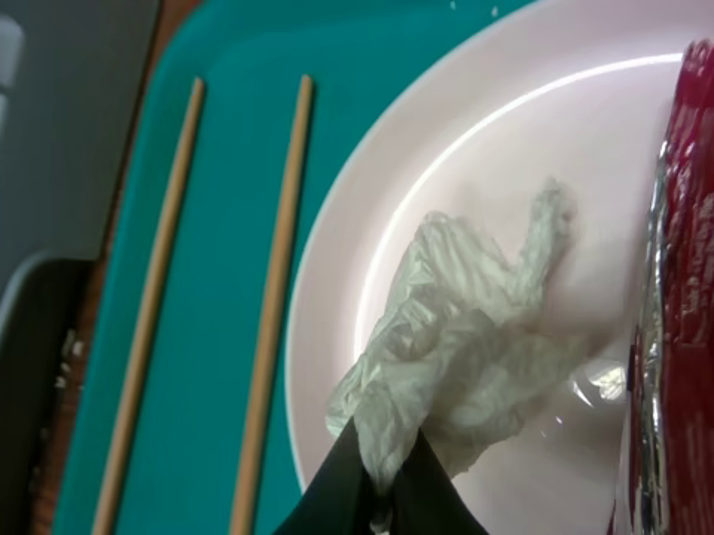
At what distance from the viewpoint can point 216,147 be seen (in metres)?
0.213

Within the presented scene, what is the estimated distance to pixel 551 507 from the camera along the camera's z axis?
0.119 m

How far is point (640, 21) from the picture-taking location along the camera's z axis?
0.112 meters

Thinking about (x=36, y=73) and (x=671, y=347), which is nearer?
(x=671, y=347)

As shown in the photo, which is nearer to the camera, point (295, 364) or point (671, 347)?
point (671, 347)

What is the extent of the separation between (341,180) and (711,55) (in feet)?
0.307

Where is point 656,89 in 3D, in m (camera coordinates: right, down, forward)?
(0.074, -0.044, 0.114)

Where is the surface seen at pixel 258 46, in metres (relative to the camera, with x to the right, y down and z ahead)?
(-0.042, -0.095, 0.209)

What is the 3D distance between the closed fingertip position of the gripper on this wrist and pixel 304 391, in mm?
53

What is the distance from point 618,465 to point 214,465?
14.0 cm

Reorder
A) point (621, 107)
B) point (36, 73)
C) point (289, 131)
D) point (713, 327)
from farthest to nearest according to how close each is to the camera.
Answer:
point (36, 73)
point (289, 131)
point (621, 107)
point (713, 327)

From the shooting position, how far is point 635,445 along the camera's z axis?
0.098 metres

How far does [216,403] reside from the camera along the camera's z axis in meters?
0.190

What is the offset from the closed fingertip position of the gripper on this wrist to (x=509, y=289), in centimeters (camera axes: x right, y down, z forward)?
(3.6, -2.9, 3.2)

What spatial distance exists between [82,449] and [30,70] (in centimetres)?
16.8

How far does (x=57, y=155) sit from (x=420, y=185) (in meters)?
0.184

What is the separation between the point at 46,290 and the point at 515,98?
0.229 metres

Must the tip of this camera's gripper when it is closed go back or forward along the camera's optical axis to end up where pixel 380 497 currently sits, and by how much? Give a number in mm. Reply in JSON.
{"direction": "back", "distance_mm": 24}

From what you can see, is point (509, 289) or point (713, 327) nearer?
point (713, 327)

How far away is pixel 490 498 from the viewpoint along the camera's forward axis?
12.7 centimetres

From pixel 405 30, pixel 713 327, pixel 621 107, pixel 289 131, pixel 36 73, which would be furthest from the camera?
pixel 36 73

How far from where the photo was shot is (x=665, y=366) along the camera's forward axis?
9.3 centimetres

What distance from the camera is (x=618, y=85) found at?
118 mm

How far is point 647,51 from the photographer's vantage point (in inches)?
4.46

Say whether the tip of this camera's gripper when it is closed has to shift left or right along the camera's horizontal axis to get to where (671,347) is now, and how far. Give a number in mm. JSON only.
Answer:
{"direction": "right", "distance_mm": 58}

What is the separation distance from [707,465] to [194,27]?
23.5 centimetres

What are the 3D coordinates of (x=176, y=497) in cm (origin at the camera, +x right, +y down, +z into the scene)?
(-7.1, 9.1, 19.4)
